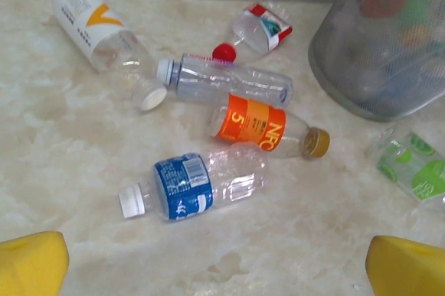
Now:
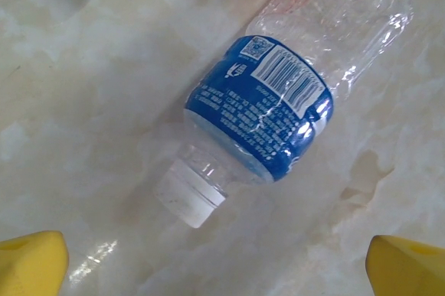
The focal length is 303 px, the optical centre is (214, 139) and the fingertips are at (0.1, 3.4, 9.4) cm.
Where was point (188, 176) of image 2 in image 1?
[136, 189]
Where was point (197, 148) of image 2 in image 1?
[147, 183]
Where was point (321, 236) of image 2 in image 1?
[185, 284]
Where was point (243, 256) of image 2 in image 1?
[135, 263]
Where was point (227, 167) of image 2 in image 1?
[154, 198]
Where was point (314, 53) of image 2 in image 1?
[210, 166]
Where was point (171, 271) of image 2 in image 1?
[96, 246]
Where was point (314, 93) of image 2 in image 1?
[202, 181]
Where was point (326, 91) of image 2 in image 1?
[209, 184]
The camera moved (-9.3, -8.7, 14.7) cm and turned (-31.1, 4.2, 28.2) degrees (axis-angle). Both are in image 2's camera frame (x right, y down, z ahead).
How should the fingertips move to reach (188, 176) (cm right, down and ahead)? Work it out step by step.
In image 1: (136, 189)
Lens distortion: small
With the camera's turn undone = (136, 189) rotated by (31.1, -4.2, -28.2) degrees = (103, 65)
Parallax in y = 65 - 176 = -111 px
Pixels from centre = 65 - 139 = -74 px
Depth = (focal length · move down - pixels from centre · move ahead) / parallax = (303 · (-8.7) - (-74) · 14.7) / (-111) = (-2636.1 - (-1087.8)) / (-111) = -1548.3 / (-111) = 13.9 cm
Right of the camera = (x - centre x) · depth / focal length = (188 - 214) · 13.9 / 303 = -1.2 cm
Down from the camera = (y - centre y) · depth / focal length = (176 - 139) · 13.9 / 303 = 1.7 cm
From the fingertips = (right, down, depth) - fingertips = (-1.2, 1.7, 13.9) - (0.1, 3.4, 9.4) = (-1.3, -1.7, 4.5) cm
Would closing now pinch that exact spot? no
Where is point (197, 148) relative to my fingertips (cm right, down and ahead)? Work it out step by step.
In image 1: (147, 183)
Lens distortion: small
With the camera's turn undone = (147, 183) rotated by (31.1, -4.2, -28.2) degrees = (109, 54)
Parallax in y = 54 - 148 = -94 px
Pixels from centre = 54 - 139 = -85 px
Depth = (focal length · move down - pixels from centre · move ahead) / parallax = (303 · (-8.7) - (-85) · 14.7) / (-94) = (-2636.1 - (-1249.5)) / (-94) = -1386.6 / (-94) = 14.8 cm
Right of the camera = (x - centre x) · depth / focal length = (197 - 214) · 14.8 / 303 = -0.8 cm
Down from the camera = (y - centre y) · depth / focal length = (148 - 139) · 14.8 / 303 = 0.4 cm
From the fingertips = (right, down, depth) - fingertips = (-0.8, 0.4, 14.8) - (0.1, 3.4, 9.4) = (-0.9, -3.0, 5.4) cm
Would closing now pinch that exact spot? no
